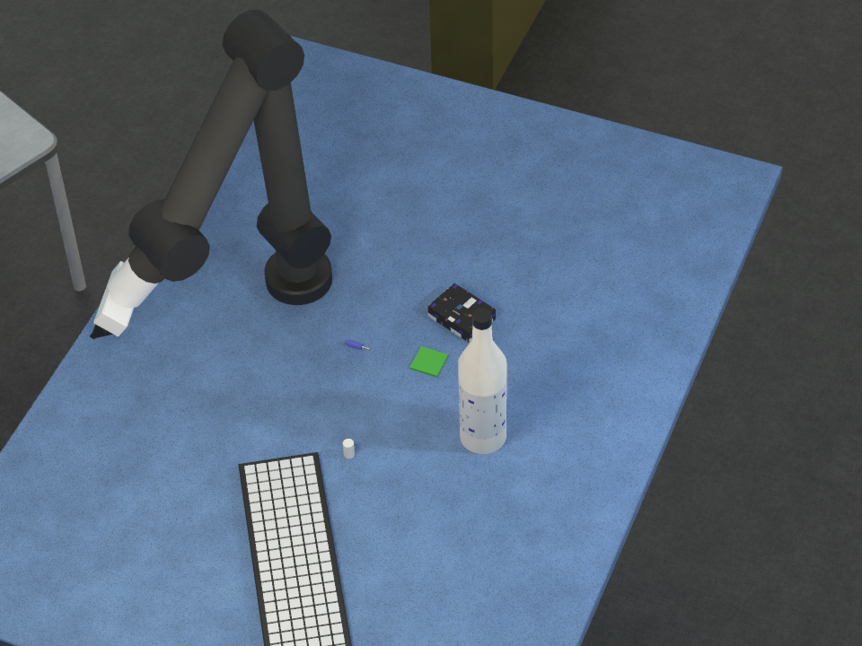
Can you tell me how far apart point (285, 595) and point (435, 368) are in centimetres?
51.0

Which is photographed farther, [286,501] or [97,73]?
[97,73]

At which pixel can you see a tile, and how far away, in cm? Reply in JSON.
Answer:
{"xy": [428, 362], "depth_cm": 359.8}

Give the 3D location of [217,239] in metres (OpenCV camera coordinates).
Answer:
(-0.377, -0.149, 3.799)

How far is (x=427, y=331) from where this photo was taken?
3.648 metres

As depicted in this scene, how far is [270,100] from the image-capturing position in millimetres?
3341

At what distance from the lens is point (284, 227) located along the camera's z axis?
357.5 centimetres

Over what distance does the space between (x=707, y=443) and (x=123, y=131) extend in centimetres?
165.4

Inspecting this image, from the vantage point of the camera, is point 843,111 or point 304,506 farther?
point 843,111

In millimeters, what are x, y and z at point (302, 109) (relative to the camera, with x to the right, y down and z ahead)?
(-241, -400, 4009)

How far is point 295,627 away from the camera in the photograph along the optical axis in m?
3.251

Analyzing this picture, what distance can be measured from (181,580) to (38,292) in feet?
5.584

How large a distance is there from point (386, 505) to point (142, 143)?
79.55 inches

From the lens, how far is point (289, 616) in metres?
3.264

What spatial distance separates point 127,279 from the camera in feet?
10.991

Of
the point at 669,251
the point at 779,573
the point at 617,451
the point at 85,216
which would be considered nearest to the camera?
the point at 617,451

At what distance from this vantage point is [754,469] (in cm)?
451.5

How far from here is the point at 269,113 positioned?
11.034 feet

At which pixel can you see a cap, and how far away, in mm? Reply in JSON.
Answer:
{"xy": [348, 449], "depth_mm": 3457}
